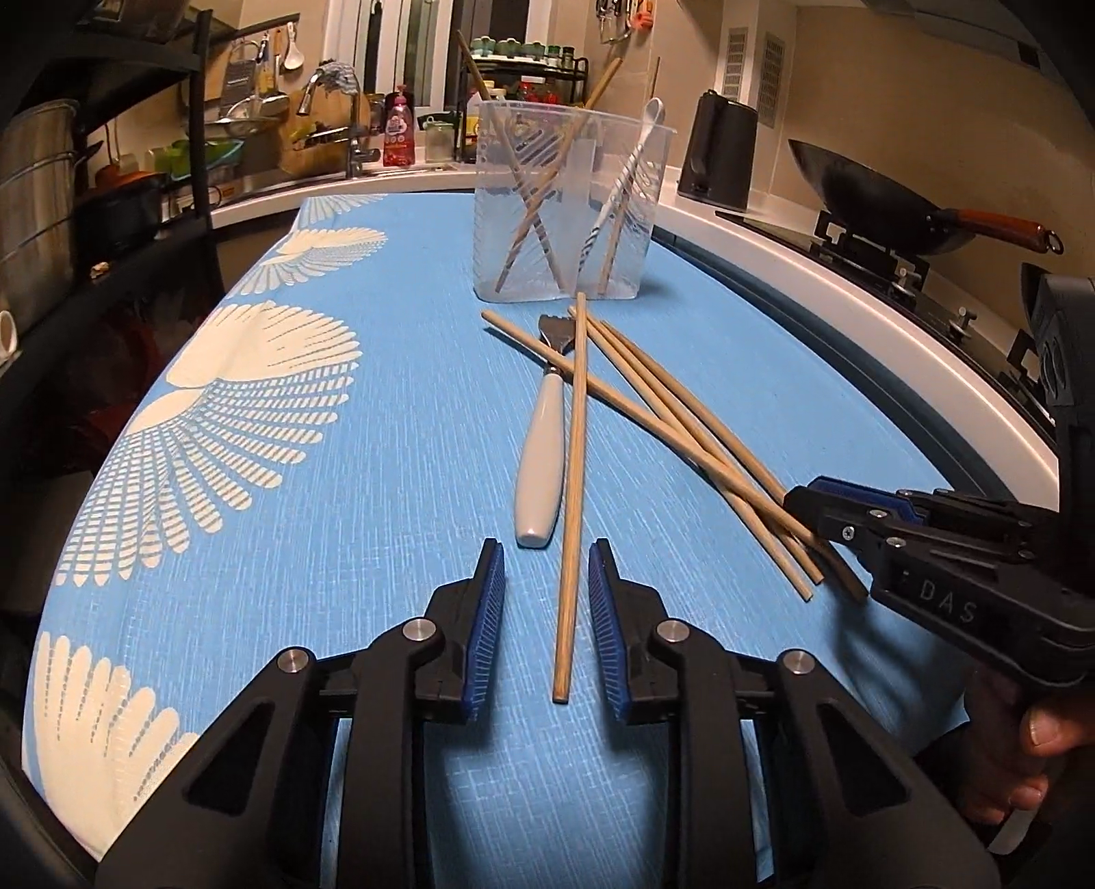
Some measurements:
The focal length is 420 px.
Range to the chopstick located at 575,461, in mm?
170 mm.
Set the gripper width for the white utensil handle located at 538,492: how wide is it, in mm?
17 mm.
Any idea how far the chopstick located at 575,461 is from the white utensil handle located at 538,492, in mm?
27 mm.
